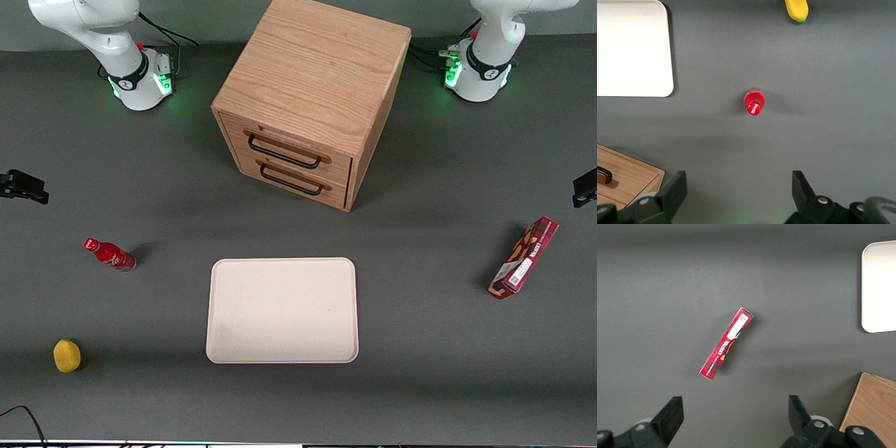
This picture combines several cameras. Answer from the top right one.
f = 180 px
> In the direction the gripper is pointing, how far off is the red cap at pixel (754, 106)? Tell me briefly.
Around 9.1 in forward.
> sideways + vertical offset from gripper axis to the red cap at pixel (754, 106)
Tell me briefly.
The move is 0.8 in right and 1.4 in up.
